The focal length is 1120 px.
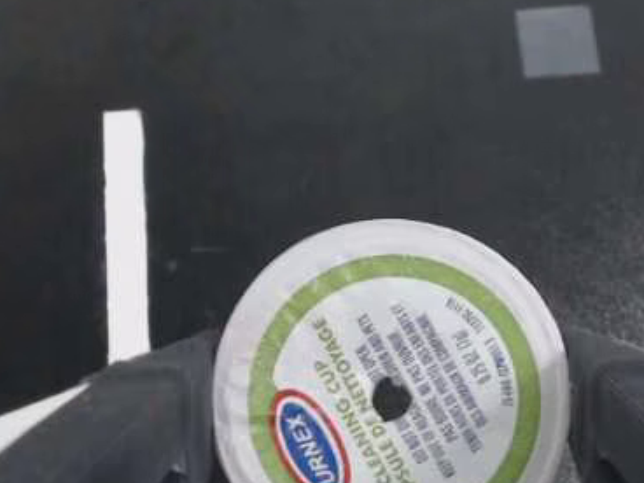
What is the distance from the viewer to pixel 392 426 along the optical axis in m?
0.122

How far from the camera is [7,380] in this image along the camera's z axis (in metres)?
0.248

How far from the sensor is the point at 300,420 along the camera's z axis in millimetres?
123

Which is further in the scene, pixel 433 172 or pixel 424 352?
pixel 433 172

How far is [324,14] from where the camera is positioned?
0.897 feet

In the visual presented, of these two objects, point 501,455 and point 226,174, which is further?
point 226,174

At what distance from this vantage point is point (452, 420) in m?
0.121

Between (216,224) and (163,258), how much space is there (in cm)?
1.4

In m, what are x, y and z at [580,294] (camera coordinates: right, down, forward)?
(0.058, 0.012, 0.249)

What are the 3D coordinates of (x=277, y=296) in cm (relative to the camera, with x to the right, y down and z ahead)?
(-0.5, 0.6, 12.6)

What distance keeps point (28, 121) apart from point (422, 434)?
17.3 cm

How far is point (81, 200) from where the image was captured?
0.854ft

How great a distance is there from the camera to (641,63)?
26.6 cm

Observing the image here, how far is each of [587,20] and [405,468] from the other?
17.8 cm

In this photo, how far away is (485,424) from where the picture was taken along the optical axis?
120mm

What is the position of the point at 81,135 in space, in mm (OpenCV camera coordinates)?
(-56, -24, 266)

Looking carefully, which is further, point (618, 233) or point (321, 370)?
point (618, 233)

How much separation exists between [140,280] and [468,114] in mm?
85

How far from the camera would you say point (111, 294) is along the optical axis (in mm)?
253

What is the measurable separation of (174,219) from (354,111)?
4.9cm
